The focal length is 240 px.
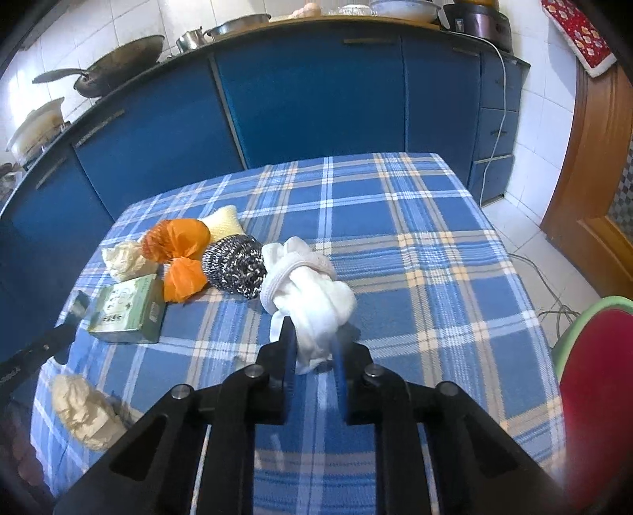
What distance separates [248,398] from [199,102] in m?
0.54

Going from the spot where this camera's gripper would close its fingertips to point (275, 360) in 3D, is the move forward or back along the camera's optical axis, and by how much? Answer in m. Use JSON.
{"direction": "back", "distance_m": 0.047}

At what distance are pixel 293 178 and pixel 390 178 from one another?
0.12m

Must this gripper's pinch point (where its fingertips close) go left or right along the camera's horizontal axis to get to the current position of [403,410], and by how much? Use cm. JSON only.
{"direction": "right", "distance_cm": 2.4}

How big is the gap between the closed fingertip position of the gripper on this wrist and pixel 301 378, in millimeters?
33

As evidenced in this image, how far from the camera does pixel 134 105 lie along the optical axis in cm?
32.5

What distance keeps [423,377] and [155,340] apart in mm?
197

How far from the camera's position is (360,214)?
221 millimetres

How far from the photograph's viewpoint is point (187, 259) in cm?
18.1

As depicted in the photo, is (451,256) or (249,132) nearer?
(451,256)

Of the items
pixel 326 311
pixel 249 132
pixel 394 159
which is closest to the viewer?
pixel 326 311

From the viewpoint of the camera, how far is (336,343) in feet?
0.31

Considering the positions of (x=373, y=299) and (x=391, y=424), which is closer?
(x=391, y=424)

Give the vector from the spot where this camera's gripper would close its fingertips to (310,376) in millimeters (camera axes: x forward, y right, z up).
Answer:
(3, -3, -31)

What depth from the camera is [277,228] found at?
230 mm

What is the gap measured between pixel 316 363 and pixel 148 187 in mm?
570

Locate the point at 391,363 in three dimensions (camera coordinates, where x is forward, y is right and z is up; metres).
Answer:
(0.127, 0.045, -0.059)

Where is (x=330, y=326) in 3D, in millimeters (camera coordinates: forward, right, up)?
(109, 8, -29)

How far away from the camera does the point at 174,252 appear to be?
6.98 inches

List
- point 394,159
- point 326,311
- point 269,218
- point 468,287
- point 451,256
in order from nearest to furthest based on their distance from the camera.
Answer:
point 326,311 < point 468,287 < point 451,256 < point 269,218 < point 394,159

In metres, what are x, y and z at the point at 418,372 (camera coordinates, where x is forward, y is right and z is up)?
(0.120, 0.060, -0.063)

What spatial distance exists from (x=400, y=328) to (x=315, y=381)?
61mm

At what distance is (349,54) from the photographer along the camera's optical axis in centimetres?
40.8

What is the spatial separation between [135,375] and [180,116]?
1.615 feet

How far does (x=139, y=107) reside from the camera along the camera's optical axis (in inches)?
13.09

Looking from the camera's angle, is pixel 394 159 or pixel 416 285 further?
pixel 394 159

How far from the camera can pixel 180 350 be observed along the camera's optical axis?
0.16 m
